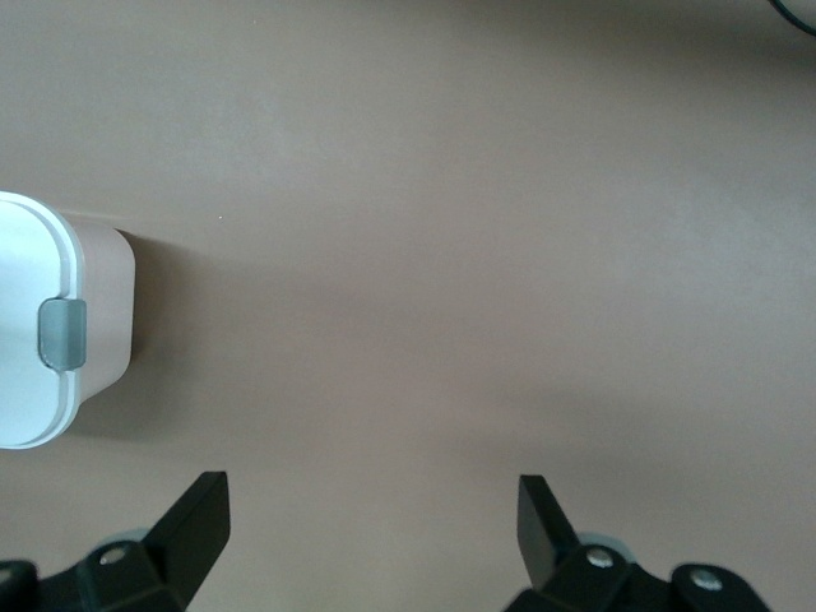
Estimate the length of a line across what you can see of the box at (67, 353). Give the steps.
Real size ≈ 19.5 cm
Endpoints: (67, 221), (67, 426)
Size in pixels = 426 - 221 = 205 px
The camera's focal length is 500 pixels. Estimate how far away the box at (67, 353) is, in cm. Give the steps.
Depth = focal length × real size / size in pixels = 500 × 19.5 / 205 = 47.6 cm
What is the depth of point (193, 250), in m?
0.586
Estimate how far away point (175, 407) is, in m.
0.612
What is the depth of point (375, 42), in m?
0.552
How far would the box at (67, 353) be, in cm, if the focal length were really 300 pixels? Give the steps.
Depth = focal length × real size / size in pixels = 300 × 19.5 / 205 = 28.5 cm
